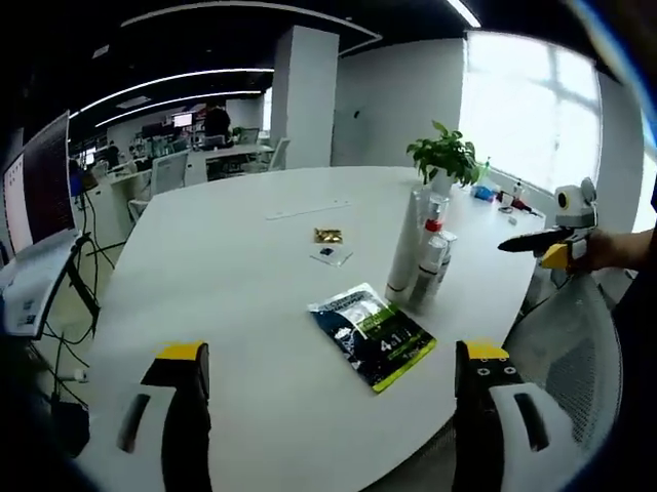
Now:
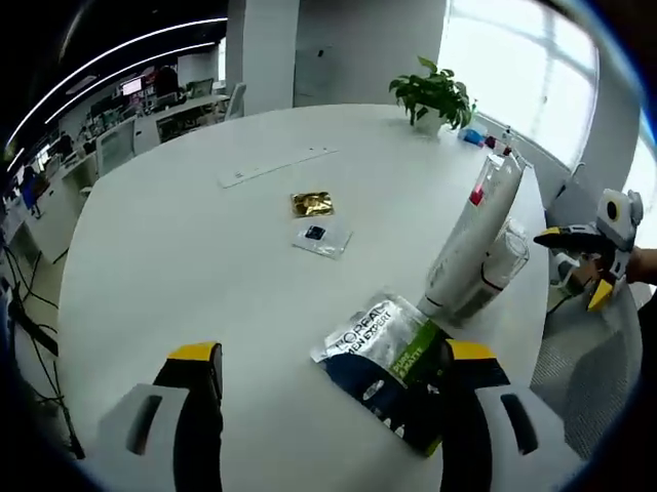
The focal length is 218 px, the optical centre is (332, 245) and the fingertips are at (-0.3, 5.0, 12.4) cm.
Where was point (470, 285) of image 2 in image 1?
[412, 273]
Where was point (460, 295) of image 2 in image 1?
[407, 281]
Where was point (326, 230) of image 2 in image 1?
[334, 251]
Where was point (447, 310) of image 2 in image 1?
[403, 296]
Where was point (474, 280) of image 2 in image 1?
[414, 269]
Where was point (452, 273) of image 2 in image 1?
[397, 262]
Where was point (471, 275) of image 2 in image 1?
[410, 264]
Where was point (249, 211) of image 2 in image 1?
[284, 235]
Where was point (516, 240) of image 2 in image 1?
[437, 239]
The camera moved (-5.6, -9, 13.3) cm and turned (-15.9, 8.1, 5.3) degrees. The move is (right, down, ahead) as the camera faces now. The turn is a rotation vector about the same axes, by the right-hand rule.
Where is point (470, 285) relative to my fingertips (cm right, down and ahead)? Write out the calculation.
Match in image 1: (412, 273)
Lens distortion: too large to triangulate
Depth ≈ 17.0 cm
Right of the camera ≈ 12.8 cm
Down from the camera ≈ 3.7 cm
Offset = (right, down, depth) - fingertips = (12.8, 3.7, 17.0) - (-0.3, 5.0, 12.4) = (13.1, -1.3, 4.6) cm
Is that point where the fingertips would close? no
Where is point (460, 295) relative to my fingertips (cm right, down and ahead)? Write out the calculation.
Match in image 1: (407, 281)
Lens distortion: too large to triangulate
Depth ≈ 18.2 cm
Right of the camera ≈ 12.4 cm
Down from the camera ≈ 4.9 cm
Offset = (right, down, depth) - fingertips = (12.4, 4.9, 18.2) - (-0.3, 5.0, 12.4) = (12.7, -0.1, 5.8) cm
Is that point where the fingertips would close? no
